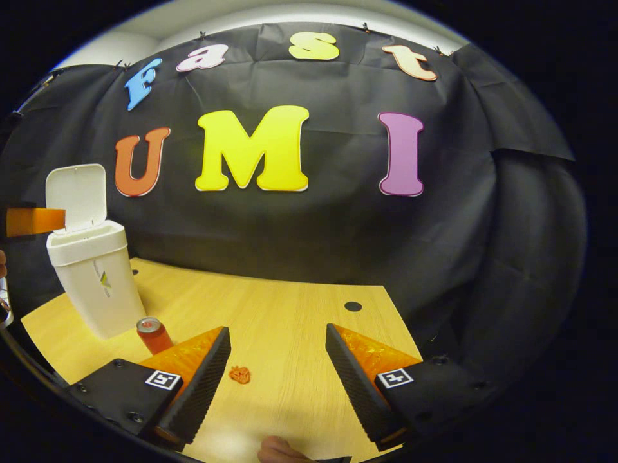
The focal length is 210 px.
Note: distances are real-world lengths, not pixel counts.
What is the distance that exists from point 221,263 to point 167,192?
1.132ft

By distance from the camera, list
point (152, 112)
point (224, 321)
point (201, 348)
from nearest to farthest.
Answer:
point (201, 348) → point (224, 321) → point (152, 112)

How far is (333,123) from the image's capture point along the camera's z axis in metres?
0.53

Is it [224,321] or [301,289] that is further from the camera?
[301,289]

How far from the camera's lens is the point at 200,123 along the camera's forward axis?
522mm

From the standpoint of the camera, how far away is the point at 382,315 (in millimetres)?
503

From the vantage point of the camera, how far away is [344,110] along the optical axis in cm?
52.0

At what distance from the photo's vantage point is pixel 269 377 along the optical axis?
0.29 metres

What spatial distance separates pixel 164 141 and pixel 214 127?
0.691 feet

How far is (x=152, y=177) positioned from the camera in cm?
55.2

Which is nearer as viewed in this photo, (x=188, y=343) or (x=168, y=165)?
(x=188, y=343)

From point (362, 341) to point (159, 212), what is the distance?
742 mm

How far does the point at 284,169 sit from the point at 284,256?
30.2 cm

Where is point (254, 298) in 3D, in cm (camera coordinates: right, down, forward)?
(-15.2, 22.1, 54.8)

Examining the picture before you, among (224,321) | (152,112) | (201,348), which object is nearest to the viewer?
(201,348)

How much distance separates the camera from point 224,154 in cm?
54.5

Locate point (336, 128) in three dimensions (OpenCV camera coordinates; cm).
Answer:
(9.1, -34.1, 52.9)

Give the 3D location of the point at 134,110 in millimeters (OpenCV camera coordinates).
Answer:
(-726, -631, 491)

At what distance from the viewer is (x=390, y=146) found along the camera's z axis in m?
0.53

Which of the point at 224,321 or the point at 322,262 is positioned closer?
the point at 224,321

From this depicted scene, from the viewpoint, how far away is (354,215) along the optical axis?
0.58 m

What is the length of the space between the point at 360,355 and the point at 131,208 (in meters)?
0.88

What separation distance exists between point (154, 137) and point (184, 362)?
825 millimetres
